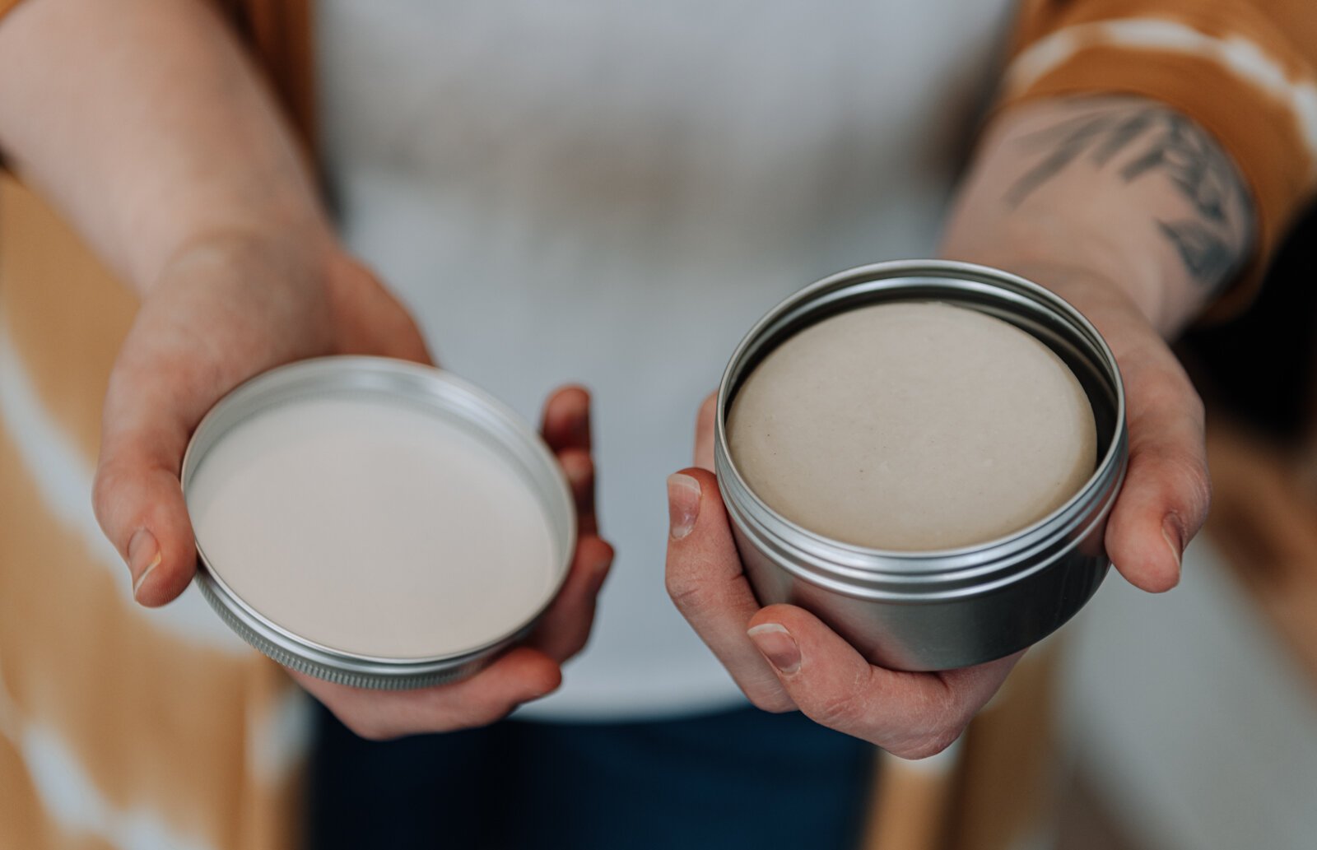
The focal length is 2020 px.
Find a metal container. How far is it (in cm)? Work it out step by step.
Pixel: (939, 580)
Endpoints: (919, 667), (955, 265)
Size in the image = √((955 − 919)² + (667 − 265)²) = 404 px
Real size ≈ 8.3 cm
Depth = focal length × real size ÷ size in the image = 2020 × 8.3 ÷ 404 = 41.5 cm
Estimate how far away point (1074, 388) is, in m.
0.443
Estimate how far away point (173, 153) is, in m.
0.539
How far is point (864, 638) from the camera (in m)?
0.423
